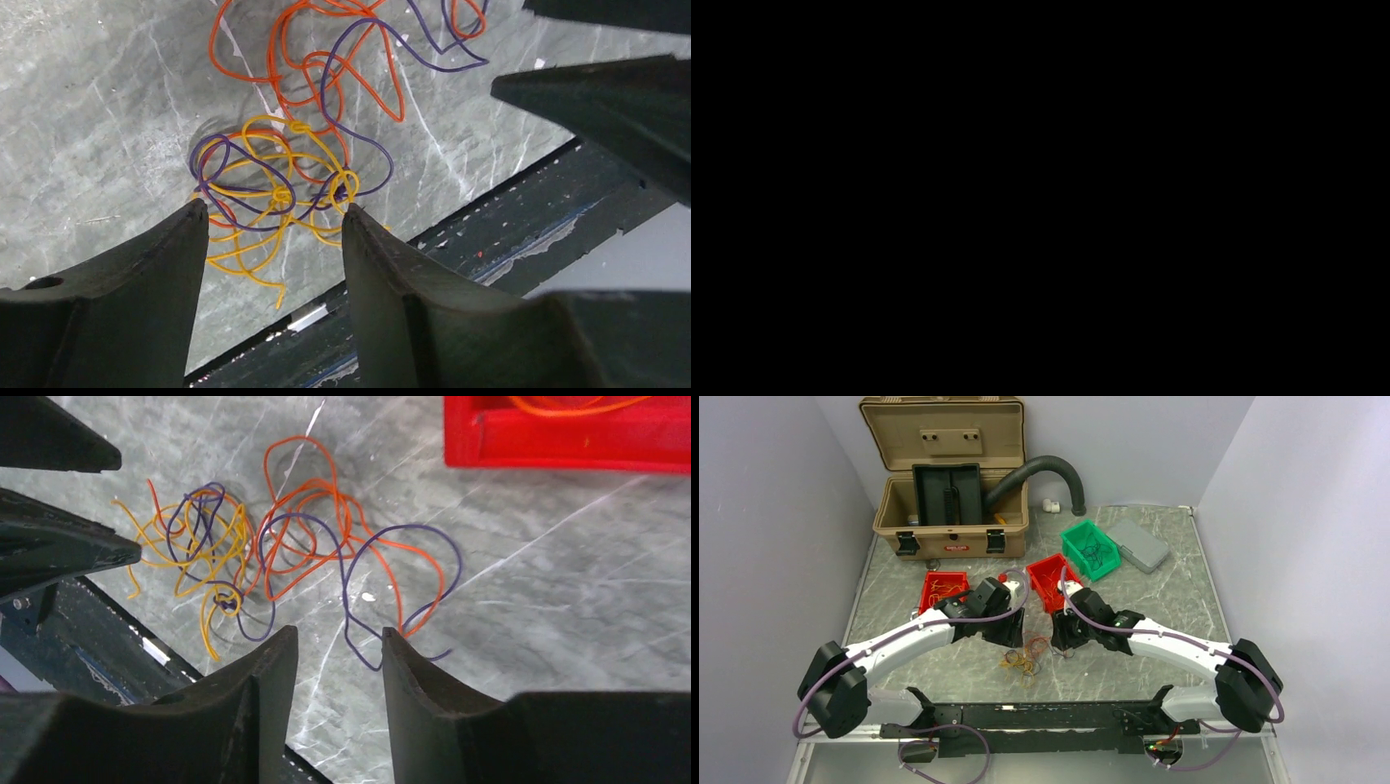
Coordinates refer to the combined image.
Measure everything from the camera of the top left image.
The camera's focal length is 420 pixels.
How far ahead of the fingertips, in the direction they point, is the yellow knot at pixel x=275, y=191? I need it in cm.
5.4 centimetres.
